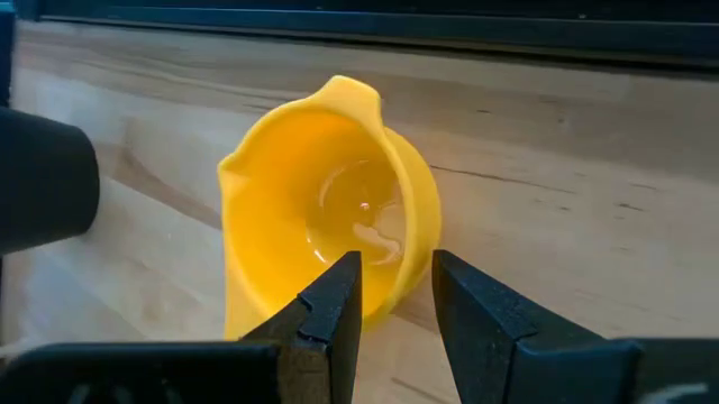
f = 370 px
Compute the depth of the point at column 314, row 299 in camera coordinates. approx. 7.2 cm
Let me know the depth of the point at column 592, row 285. approx. 10.9 cm
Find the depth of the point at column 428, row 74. approx. 13.1 cm
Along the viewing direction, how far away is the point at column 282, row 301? approx. 12.2 cm
